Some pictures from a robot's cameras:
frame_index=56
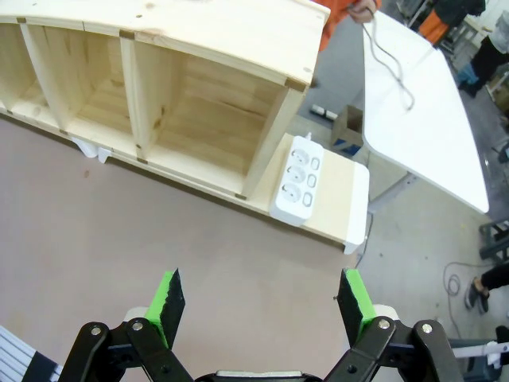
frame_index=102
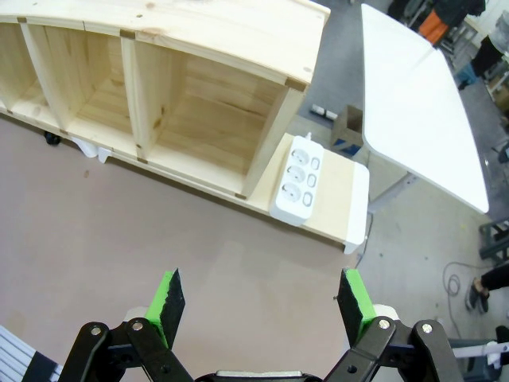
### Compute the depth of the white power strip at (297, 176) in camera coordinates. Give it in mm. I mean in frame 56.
Depth: 521 millimeters.

